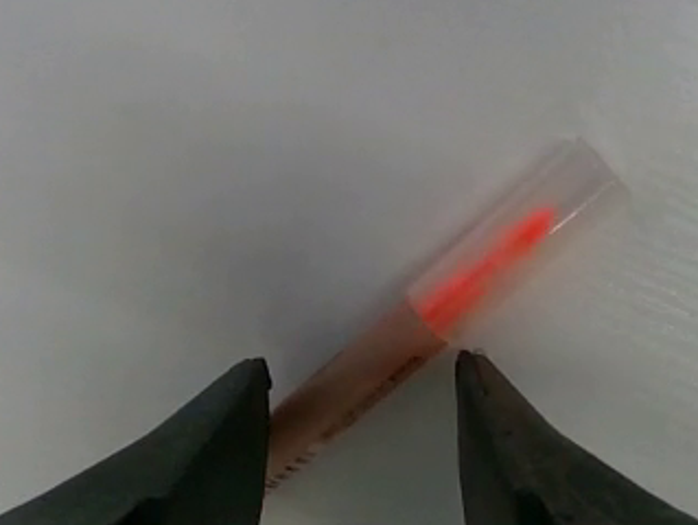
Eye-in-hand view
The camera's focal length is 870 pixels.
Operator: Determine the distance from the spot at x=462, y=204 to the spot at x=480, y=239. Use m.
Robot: 0.007 m
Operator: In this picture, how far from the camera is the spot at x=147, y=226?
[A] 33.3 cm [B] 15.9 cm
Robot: [B] 15.9 cm
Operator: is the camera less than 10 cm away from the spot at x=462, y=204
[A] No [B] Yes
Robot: [A] No
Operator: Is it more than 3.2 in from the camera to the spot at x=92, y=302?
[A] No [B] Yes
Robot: [B] Yes
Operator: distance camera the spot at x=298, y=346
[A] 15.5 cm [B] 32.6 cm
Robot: [A] 15.5 cm
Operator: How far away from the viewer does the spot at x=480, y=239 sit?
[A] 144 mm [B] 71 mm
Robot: [A] 144 mm
